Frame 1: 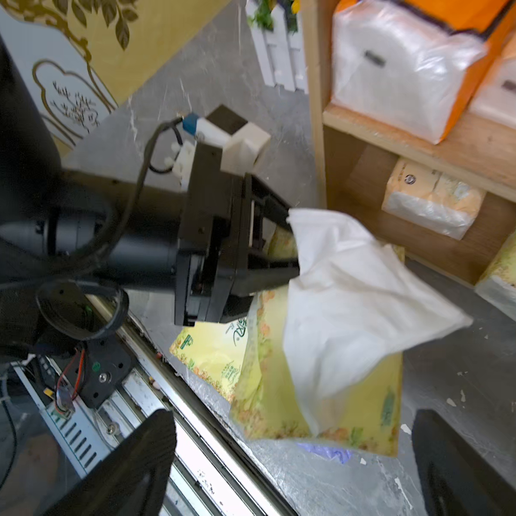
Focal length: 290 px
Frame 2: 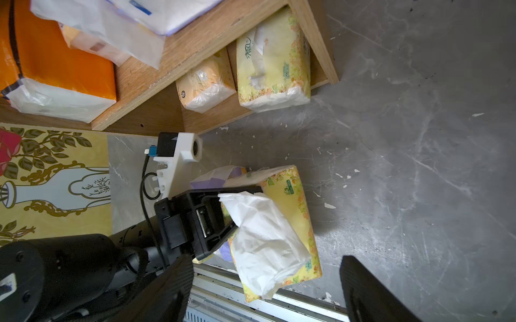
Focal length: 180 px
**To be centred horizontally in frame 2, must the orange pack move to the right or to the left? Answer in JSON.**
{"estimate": "right"}

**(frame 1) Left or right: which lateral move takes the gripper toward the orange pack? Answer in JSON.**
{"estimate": "right"}

